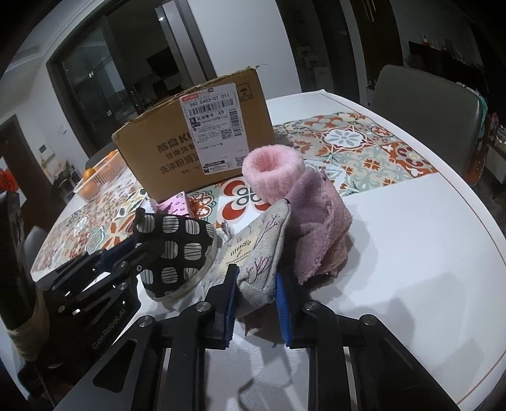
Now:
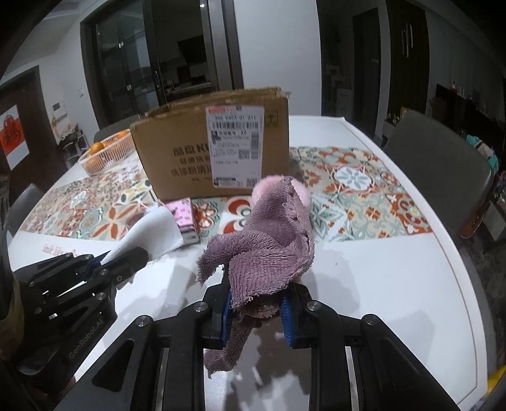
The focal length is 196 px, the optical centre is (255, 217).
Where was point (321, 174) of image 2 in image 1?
[310, 141]
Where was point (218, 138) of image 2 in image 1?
[197, 124]
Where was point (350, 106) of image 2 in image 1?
[330, 82]
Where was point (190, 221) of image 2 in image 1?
[186, 211]
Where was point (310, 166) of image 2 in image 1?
[298, 137]
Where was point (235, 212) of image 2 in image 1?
[231, 194]
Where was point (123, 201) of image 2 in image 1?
[122, 214]
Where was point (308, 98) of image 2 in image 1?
[285, 82]
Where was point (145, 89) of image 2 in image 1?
[125, 112]
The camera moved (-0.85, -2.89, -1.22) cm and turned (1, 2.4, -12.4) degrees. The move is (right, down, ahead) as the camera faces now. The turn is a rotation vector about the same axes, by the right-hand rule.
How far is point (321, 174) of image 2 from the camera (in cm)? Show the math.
In image 1: (310, 141)
Lens distortion: too large to triangulate
Depth by eye ≈ 33.6 cm
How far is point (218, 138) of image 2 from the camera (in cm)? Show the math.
In image 1: (197, 124)
Lens distortion: too large to triangulate
Depth by eye ≈ 23.8 cm
